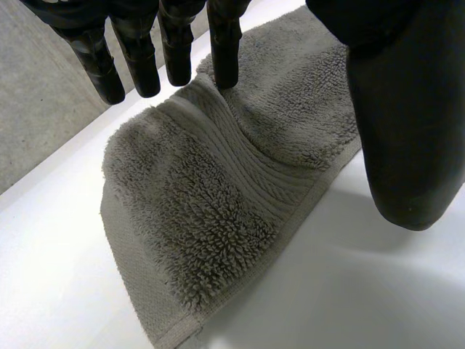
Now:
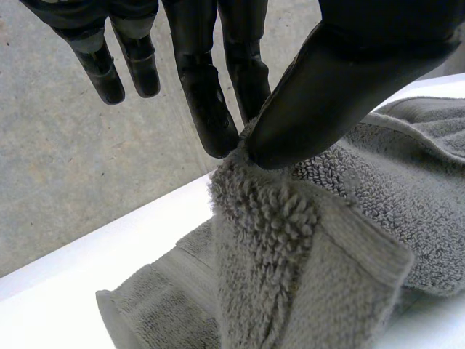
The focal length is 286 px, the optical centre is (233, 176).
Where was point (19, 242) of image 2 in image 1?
out of view
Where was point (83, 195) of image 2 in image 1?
out of view
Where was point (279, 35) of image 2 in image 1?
out of view
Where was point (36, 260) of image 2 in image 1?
out of view
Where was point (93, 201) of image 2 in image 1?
out of view
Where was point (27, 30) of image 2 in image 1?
out of view
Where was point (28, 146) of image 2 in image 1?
out of view
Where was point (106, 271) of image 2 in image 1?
out of view
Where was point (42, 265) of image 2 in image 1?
out of view
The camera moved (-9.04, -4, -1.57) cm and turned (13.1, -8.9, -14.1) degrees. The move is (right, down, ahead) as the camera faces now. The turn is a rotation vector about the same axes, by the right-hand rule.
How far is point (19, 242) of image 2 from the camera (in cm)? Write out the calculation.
Match in image 1: out of view, so can't triangulate
Estimated depth ~ 54.0 cm
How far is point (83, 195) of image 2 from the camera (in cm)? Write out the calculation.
Match in image 1: out of view, so can't triangulate
Estimated depth ~ 58.0 cm
